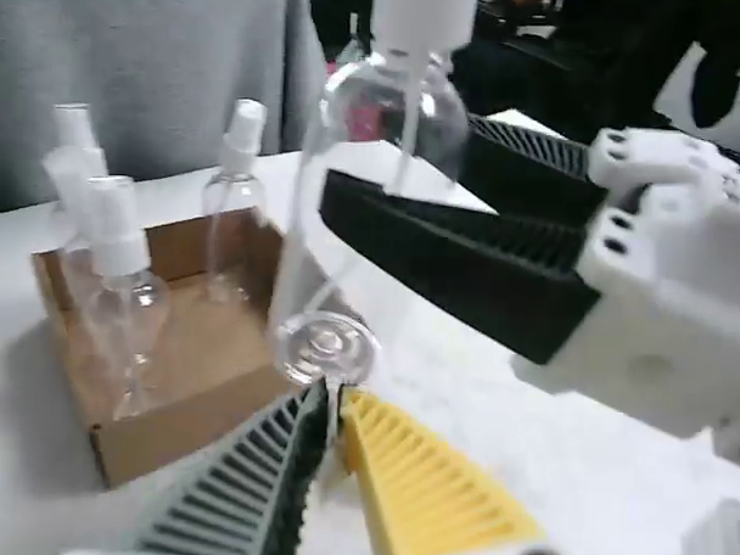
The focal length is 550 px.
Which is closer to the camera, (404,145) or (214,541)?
(214,541)

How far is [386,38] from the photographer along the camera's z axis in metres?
0.138

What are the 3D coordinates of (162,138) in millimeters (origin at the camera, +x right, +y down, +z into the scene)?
(-196, -132, 523)

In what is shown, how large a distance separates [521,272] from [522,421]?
0.833 feet

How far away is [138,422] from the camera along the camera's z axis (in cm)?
26.1

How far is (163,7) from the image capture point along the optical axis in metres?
0.464

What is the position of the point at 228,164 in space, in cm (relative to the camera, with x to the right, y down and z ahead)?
(-8.9, -7.0, 34.5)

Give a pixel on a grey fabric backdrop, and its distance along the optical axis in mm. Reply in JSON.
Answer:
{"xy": [164, 59], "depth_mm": 487}

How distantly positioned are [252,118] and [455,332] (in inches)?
8.03

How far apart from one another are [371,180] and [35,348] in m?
0.313

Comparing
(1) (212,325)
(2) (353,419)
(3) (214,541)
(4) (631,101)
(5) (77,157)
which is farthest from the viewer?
(4) (631,101)

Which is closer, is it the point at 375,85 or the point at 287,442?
the point at 287,442

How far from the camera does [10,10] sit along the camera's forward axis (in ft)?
1.307

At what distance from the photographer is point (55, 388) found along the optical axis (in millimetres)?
334

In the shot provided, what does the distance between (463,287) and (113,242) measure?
0.607 ft

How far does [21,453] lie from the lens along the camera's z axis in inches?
11.75

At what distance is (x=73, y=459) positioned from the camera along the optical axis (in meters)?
0.298

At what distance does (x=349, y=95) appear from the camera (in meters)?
0.141
